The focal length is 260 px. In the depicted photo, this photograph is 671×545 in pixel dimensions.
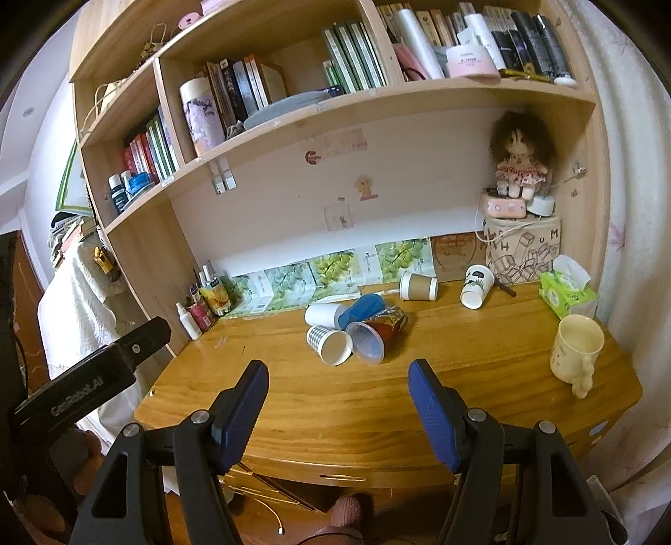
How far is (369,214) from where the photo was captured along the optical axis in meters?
0.660

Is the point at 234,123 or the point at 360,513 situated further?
the point at 360,513

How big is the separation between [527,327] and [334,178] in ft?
1.879

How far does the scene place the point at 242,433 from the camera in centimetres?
8.0

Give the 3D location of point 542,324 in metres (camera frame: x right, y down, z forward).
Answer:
(0.413, 0.057, 0.408)

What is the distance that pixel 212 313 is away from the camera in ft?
2.683

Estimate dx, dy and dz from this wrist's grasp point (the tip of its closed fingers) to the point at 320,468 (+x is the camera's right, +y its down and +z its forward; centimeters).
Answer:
(-3.0, 22.8, 20.4)

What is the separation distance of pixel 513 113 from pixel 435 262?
19.01 inches

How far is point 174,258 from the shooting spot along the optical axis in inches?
28.63

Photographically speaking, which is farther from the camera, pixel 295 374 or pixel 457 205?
pixel 457 205

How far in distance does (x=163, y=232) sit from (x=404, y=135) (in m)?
0.768

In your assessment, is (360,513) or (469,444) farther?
(360,513)

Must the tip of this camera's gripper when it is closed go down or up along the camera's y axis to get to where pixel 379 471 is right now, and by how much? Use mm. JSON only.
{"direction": "down", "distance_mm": 213}

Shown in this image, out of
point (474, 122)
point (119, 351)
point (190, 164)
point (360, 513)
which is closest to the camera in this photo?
point (119, 351)

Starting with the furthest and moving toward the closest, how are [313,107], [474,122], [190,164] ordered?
[474,122], [190,164], [313,107]

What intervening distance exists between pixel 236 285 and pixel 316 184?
451 millimetres

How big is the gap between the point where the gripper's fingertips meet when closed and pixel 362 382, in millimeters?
339

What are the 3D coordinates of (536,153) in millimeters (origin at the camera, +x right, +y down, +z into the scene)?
(436, -318, 384)

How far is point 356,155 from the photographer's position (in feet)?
1.899

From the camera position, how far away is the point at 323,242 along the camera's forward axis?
0.724m

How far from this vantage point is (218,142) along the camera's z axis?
0.373 m

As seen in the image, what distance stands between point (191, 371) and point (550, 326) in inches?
34.00

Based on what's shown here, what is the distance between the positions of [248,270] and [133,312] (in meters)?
0.412

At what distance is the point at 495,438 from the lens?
0.061 meters

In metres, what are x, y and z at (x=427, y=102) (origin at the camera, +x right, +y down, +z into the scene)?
(0.156, -0.345, 0.347)

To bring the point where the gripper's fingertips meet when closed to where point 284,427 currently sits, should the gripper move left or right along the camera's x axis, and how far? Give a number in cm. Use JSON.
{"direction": "left", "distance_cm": 9.6}

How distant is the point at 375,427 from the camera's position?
0.359 m
